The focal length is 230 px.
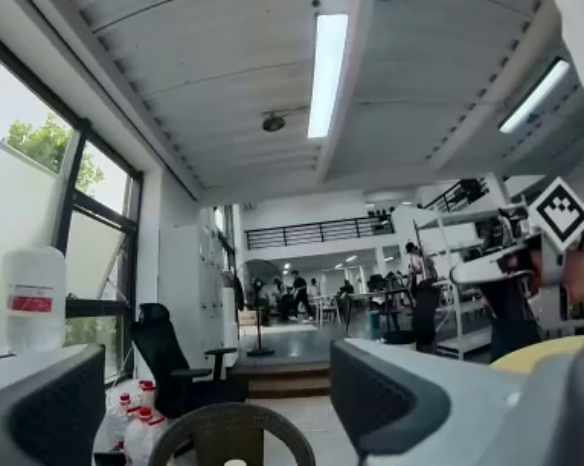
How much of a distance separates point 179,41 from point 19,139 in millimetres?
1311

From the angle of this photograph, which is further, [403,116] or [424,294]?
[424,294]

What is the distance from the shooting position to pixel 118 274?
1.749 m

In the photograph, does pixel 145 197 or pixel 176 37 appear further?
pixel 145 197

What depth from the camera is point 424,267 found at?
342.5cm

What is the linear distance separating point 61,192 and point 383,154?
379.5 cm

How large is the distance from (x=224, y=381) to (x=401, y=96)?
311.6 centimetres

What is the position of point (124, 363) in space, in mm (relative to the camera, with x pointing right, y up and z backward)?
(-1473, -1254, -1567)

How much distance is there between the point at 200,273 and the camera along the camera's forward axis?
77.51 inches

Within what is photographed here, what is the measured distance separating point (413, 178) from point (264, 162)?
241.1cm

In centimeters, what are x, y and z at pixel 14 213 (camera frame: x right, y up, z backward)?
(-154.5, 11.7, -69.3)

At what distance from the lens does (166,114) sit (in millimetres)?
1865

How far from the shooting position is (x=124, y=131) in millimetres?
1541

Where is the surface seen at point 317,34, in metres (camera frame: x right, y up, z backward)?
(0.232, 1.199, -1.180)

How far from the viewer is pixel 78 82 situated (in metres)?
0.952

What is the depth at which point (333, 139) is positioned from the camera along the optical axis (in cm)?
251.4

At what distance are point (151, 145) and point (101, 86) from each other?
85.7 cm

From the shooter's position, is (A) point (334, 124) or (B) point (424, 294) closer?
(A) point (334, 124)

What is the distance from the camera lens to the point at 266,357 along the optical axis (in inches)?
126.15

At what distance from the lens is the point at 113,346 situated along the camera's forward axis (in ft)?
4.978

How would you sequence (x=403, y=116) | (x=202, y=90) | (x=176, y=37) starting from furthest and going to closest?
(x=403, y=116)
(x=202, y=90)
(x=176, y=37)

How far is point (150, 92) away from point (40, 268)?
1774 mm

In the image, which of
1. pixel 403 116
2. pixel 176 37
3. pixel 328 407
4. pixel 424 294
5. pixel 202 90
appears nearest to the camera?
pixel 176 37
